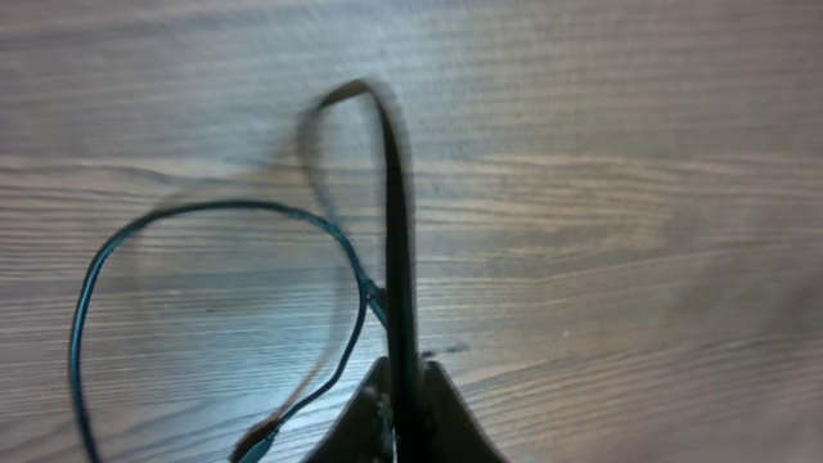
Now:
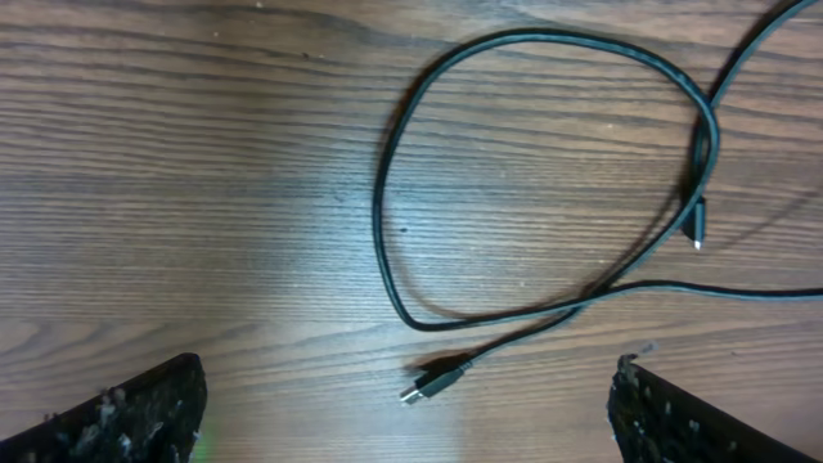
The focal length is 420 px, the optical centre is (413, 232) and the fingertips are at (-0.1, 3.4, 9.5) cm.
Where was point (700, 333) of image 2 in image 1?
[478, 381]
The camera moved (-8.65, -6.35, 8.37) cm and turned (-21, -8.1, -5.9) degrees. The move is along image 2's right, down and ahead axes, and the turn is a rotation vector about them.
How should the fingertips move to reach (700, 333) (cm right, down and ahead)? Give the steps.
Same point in image 1: (478, 381)
Lens distortion: small
Without the rotation = (478, 381) rotated by (21, 8.1, 5.9) degrees = (528, 232)
Parallax in x = 528 - 700 = -172 px
Pixels from centre = 528 - 413 = 115 px
Depth = (focal length × move right - pixels from centre × move ahead) / parallax = (420 × (-8.65) - 115 × 8.37) / (-172) = (-3633 - 962.55) / (-172) = -4595.55 / (-172) = 26.7 cm
Right of the camera ≈ 18.5 cm
Down from the camera ≈ 6.5 cm
From the fingertips = (right, down, depth) - fingertips = (18.5, 6.5, 26.7) - (-0.1, 3.4, 9.5) = (18.6, 3.1, 17.2) cm
Would closing now pinch that exact spot? no
